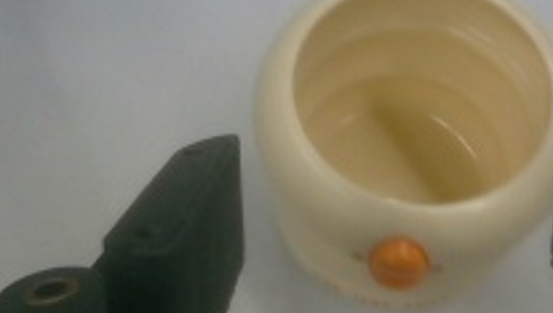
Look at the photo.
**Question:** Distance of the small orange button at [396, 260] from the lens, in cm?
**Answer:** 15.9

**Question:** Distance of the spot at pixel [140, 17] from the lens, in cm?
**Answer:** 31.6

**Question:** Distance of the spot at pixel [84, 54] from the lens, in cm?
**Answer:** 30.9

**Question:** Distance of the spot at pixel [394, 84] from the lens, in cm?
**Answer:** 24.8

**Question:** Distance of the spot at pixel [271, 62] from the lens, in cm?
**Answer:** 18.3

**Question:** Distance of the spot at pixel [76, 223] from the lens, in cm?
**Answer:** 27.3

